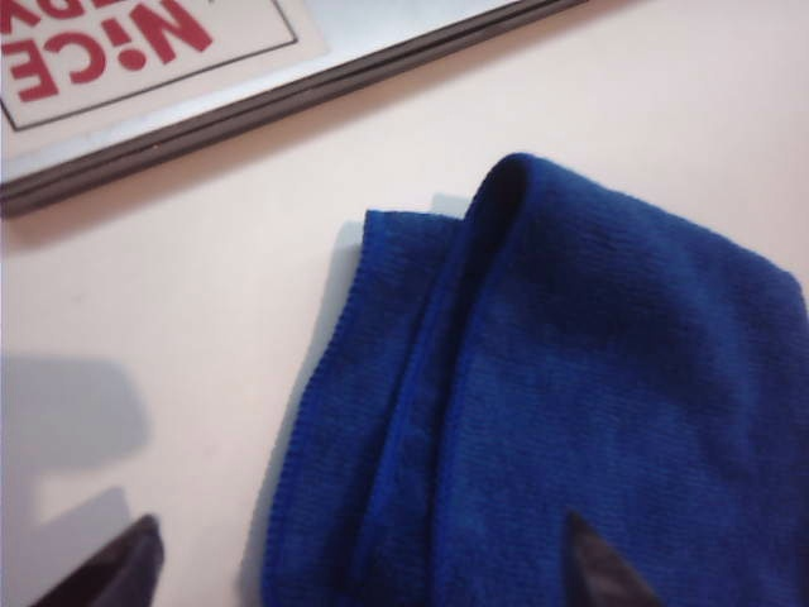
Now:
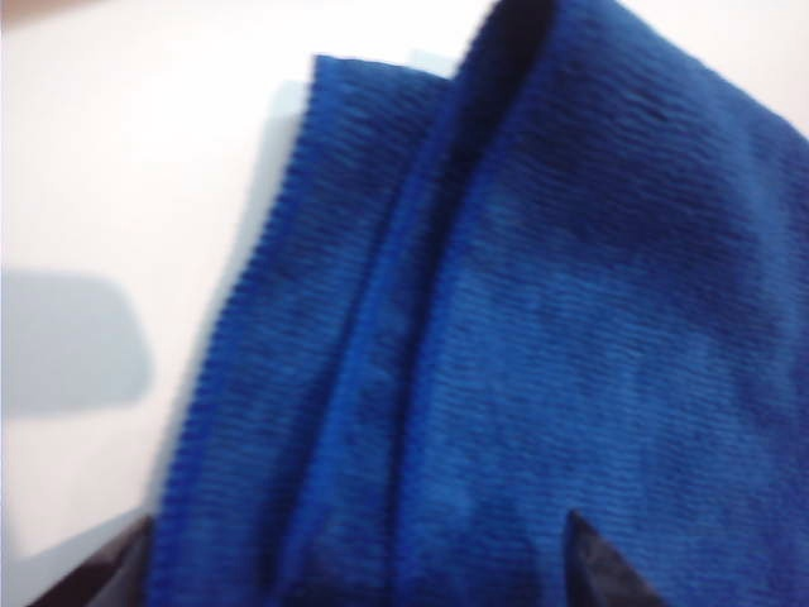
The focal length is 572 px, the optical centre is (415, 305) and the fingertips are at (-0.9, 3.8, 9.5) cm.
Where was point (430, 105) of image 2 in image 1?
[448, 240]
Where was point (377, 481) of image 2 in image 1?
[417, 510]
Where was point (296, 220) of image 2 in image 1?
[356, 322]
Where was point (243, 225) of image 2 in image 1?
[319, 325]
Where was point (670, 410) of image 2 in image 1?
[646, 463]
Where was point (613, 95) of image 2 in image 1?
[573, 235]
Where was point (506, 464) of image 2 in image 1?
[514, 502]
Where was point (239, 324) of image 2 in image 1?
[318, 395]
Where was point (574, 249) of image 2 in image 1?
[560, 339]
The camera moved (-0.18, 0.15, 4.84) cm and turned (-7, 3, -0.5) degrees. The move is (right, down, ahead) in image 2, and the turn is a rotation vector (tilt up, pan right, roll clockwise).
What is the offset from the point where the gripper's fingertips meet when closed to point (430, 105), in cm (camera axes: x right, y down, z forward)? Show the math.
Match in image 1: (448, 240)
Lens distortion: small
Without the rotation = (448, 240) rotated by (7, -3, 0.5) degrees = (419, 168)
Shift in y = 168 - 105 = 63 px
Pixels from centre = 168 - 305 = -137 px
Depth = (focal length × move down - pixels from centre × move ahead) / shift = (572 × 0.15 - (-137) × 4.84) / 63 = (85.8 - (-663.08)) / 63 = 748.88 / 63 = 11.9 cm
Right of the camera = (x - centre x) × depth / focal length = (430 - 415) × 11.9 / 572 = 0.3 cm
Down from the camera = (y - centre y) × depth / focal length = (105 - 305) × 11.9 / 572 = -4.2 cm
Offset = (right, down, depth) - fingertips = (0.3, -4.2, 11.9) - (-0.9, 3.8, 9.5) = (1.2, -8.0, 2.4) cm
If I closed now, would that point be between the fingertips? no
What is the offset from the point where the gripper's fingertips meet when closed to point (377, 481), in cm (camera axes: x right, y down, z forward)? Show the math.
Match in image 1: (417, 510)
Lens distortion: small
Without the rotation = (417, 510) rotated by (7, -3, 0.5) degrees = (386, 434)
Shift in y = 434 - 481 = -47 px
Pixels from centre = 434 - 305 = 129 px
Depth = (focal length × move down - pixels from centre × move ahead) / shift = (572 × 0.15 - 129 × 4.84) / (-47) = (85.8 - 624.36) / (-47) = -538.56 / (-47) = 11.5 cm
Right of the camera = (x - centre x) × depth / focal length = (377 - 415) × 11.5 / 572 = -0.8 cm
Down from the camera = (y - centre y) × depth / focal length = (481 - 305) × 11.5 / 572 = 3.5 cm
Offset = (right, down, depth) - fingertips = (-0.8, 3.5, 11.5) - (-0.9, 3.8, 9.5) = (0.1, -0.3, 2.0) cm
If I closed now, would that point be between the fingertips? no
